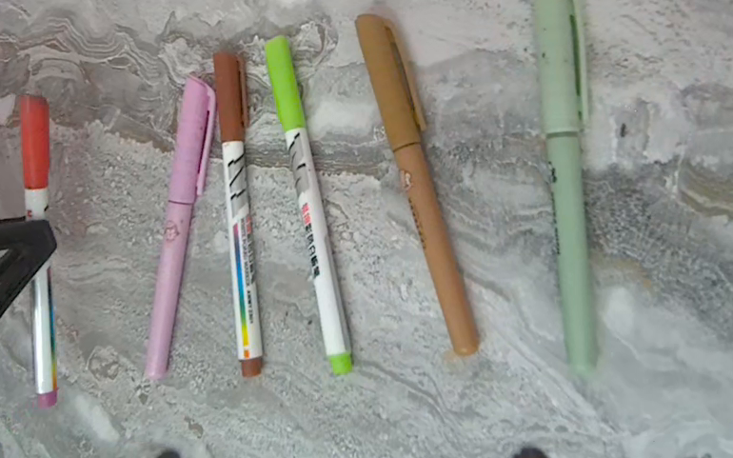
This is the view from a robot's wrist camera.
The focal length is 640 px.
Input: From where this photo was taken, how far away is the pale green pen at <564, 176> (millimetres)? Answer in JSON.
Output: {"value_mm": 240}
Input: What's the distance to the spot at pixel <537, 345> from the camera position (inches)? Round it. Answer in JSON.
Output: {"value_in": 10}
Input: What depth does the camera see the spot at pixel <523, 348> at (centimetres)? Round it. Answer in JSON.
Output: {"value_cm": 26}
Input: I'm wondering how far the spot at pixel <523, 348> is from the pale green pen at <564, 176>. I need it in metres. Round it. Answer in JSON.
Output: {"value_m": 0.06}
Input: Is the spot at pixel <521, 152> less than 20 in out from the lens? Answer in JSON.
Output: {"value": true}
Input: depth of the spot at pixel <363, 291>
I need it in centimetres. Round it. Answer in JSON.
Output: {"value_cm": 28}
